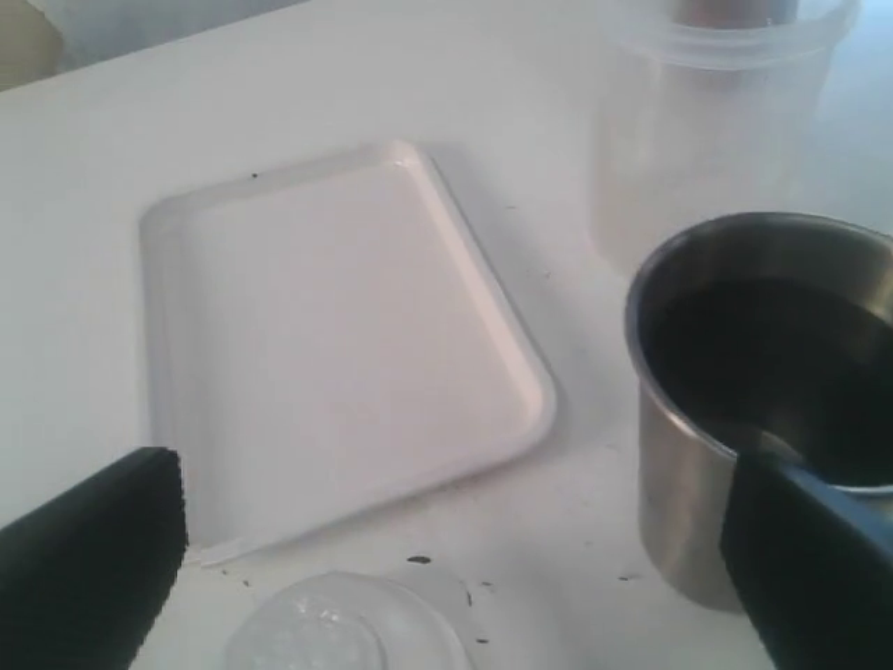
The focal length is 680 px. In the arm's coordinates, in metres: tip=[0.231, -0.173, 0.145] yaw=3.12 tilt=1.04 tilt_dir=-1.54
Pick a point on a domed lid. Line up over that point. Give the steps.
Domed lid: pixel (341, 637)
Where the gripper would land: below the image
Gap right in the image ≈ -0.044 m
Gap up in the image ≈ 0.004 m
Image right, in the arm's axes = (cos(yaw), sin(yaw)) = (cos(3.12), sin(3.12)) = (-1.000, 0.022)
Image up, in the arm's axes = (-sin(yaw), cos(yaw)) = (-0.022, -1.000)
Move = gap right · image right + gap up · image up = -0.044 · (-1.000, 0.022) + 0.004 · (-0.022, -1.000) = (0.044, -0.005) m
New position = tip + move = (0.231, -0.173) + (0.044, -0.005) = (0.275, -0.178) m
Length of the move = √(0.044² + (-0.005)²) = 0.044 m
Lined up before the move (within 0.02 m)? 0.044 ≥ 0.02, so no
